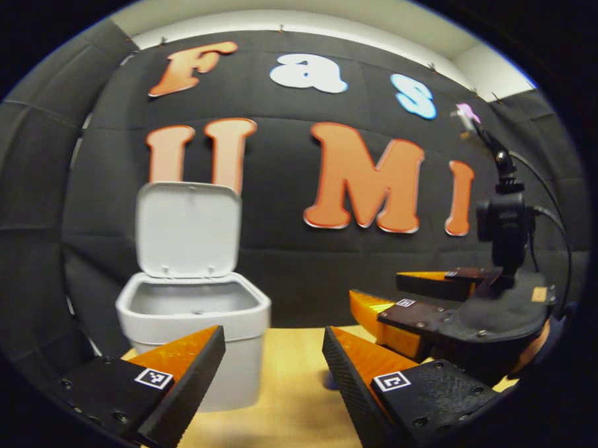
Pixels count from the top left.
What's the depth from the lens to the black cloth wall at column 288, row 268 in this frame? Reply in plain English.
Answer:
23.3 inches or so.
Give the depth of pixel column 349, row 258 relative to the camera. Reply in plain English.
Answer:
About 24.3 inches.
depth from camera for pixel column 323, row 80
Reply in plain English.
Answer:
Its depth is about 22.1 inches.
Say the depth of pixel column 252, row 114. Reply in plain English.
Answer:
It's 21.5 inches away.
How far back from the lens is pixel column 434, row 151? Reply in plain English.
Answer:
Somewhere near 24.1 inches.
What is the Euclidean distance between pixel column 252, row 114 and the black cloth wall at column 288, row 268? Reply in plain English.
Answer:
About 21.0 inches, straight-line.
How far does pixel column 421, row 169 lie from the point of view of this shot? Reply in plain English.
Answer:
I'd estimate 24.3 inches.
